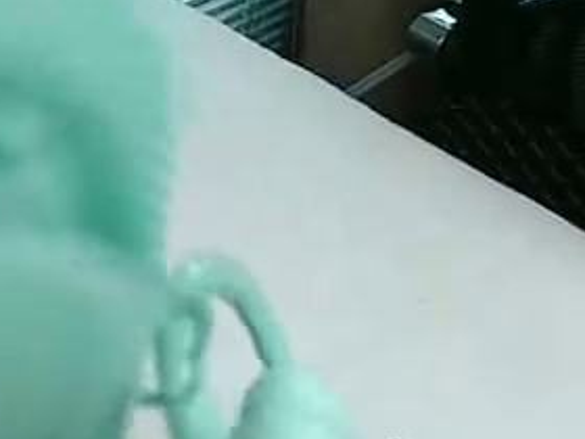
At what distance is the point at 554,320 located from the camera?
0.337m

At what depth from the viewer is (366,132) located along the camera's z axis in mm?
405

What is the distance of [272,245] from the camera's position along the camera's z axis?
34.8cm

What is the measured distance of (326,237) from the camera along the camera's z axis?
0.354 metres

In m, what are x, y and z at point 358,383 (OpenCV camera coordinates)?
(0.021, 0.053, 0.304)

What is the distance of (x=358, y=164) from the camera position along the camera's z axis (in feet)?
1.274

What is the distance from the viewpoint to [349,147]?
39.6 cm

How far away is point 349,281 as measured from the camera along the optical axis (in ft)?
1.113

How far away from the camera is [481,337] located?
0.326 meters

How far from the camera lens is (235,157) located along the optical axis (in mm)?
382

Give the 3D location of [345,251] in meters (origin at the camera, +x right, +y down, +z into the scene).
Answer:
(0.020, 0.012, 0.350)
